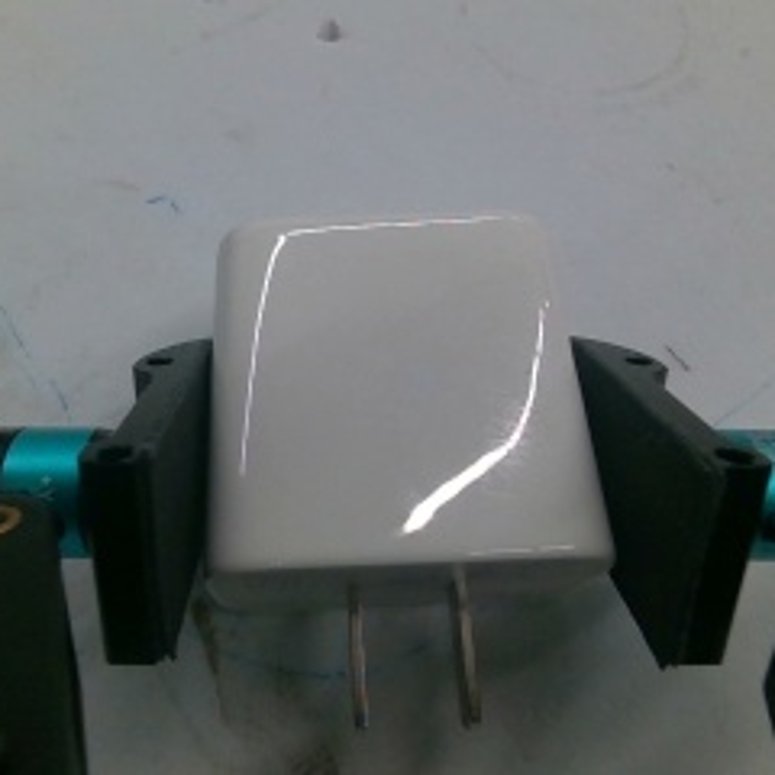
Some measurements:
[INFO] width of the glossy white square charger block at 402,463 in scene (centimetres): 4.3
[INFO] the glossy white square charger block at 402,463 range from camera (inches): 3.1
